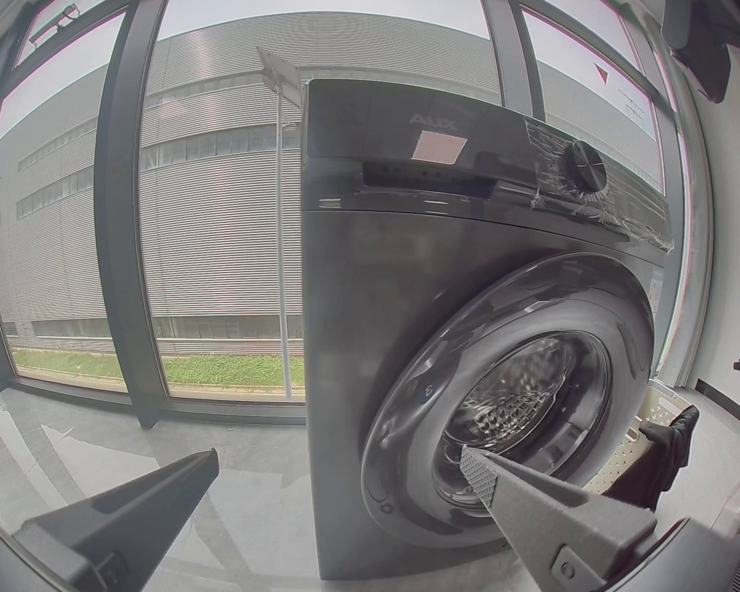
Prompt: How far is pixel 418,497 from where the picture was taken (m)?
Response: 0.256 m

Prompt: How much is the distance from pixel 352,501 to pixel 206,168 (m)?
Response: 1.013 m

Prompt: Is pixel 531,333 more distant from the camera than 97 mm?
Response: Yes

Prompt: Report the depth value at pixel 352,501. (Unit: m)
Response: 0.272 m

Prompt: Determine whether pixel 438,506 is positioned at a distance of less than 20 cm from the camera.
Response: No

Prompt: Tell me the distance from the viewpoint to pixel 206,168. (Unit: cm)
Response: 72.4 cm

